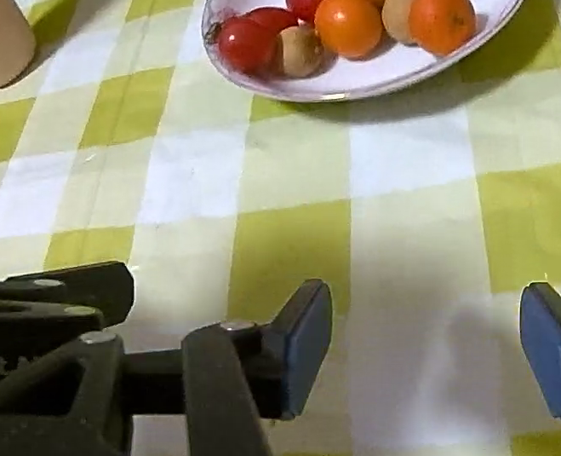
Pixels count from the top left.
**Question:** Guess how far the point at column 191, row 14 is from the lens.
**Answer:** Its depth is about 40.1 centimetres.

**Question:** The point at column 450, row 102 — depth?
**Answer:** I'd say 29.0 centimetres.

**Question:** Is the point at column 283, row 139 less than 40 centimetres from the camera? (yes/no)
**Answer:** Yes

